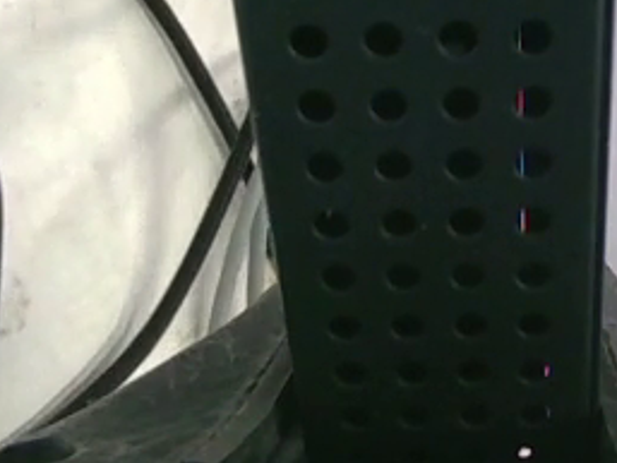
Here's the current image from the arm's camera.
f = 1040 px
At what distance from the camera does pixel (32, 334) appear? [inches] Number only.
13.0

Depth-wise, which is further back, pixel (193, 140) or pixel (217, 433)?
pixel (193, 140)

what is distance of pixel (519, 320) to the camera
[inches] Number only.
3.5

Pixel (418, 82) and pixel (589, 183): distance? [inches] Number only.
0.6

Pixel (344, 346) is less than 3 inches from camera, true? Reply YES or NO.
NO

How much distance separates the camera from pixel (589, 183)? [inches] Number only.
3.2

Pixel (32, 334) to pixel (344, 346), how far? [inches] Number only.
10.0

